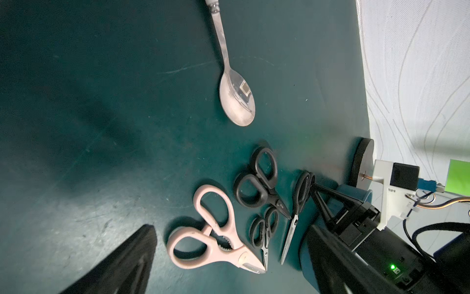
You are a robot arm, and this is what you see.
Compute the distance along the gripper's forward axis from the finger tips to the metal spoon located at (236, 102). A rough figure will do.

Something like 3 inches.

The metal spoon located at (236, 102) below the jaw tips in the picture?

No.

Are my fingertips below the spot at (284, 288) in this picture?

No.

